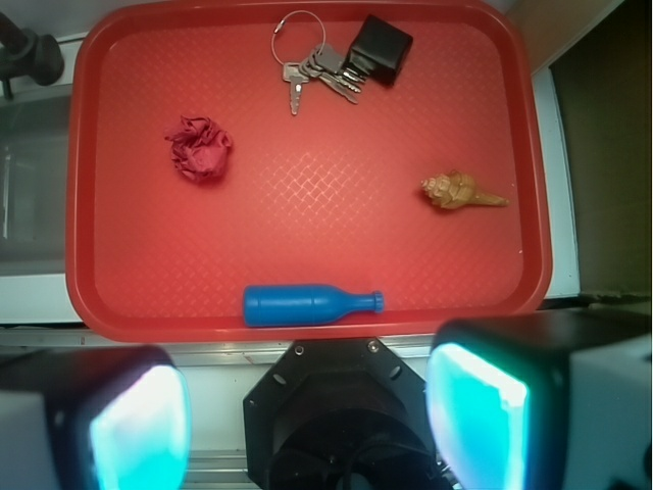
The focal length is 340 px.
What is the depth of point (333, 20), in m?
0.300
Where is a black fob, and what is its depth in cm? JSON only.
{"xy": [381, 48], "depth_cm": 28.1}
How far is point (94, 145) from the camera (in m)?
0.289
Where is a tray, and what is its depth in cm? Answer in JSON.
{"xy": [307, 204], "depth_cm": 29.0}
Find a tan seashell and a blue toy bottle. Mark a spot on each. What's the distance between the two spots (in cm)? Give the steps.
Tan seashell: pixel (461, 190), depth ≈ 27.8 cm
Blue toy bottle: pixel (308, 304), depth ≈ 25.0 cm
Gap in the image plane ≈ 15.7 cm
Depth gap = 27.8 - 25.0 = 2.8 cm
Distance = sqrt(gap in the image plane^2 + depth gap^2) = sqrt(15.7^2 + 2.8^2) = 15.9 cm
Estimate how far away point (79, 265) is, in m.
0.272
